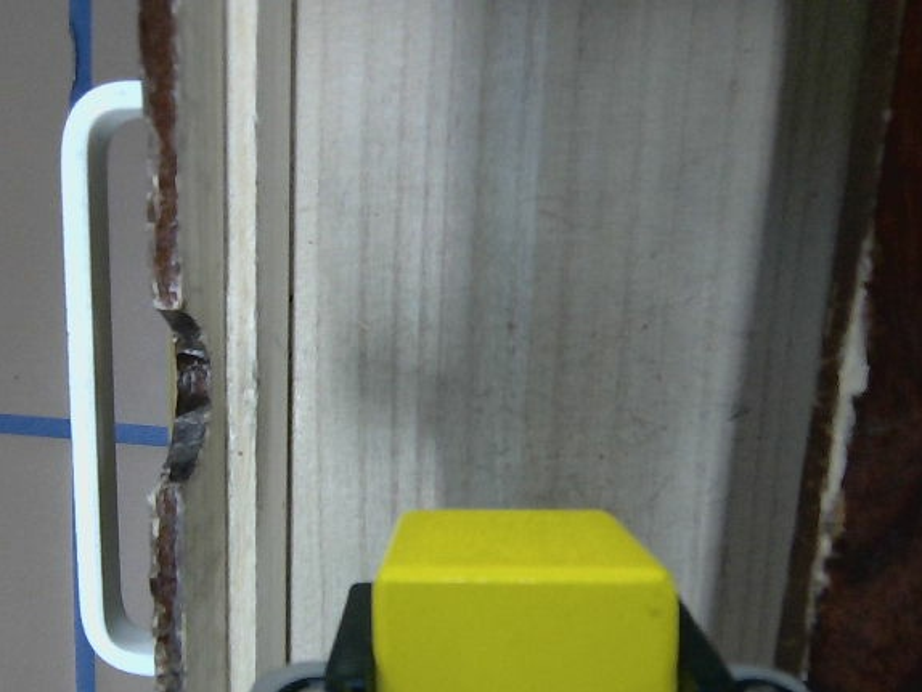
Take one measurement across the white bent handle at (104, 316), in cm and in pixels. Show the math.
Actual size ≈ 16.3 cm
Edges: (100, 87), (112, 665)
Apparent size = sqrt((112 - 100)^2 + (665 - 87)^2) = 578 px
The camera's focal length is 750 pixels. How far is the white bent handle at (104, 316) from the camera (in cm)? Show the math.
Distance from the camera = focal length * actual size / apparent size = 750 * 16.3 / 578 = 21.2 cm
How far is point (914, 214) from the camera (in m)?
0.148
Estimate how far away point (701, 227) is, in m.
0.232
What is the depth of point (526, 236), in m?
0.235
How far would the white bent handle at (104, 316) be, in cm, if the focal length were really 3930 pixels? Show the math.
Distance from the camera = focal length * actual size / apparent size = 3930 * 16.3 / 578 = 110.8 cm
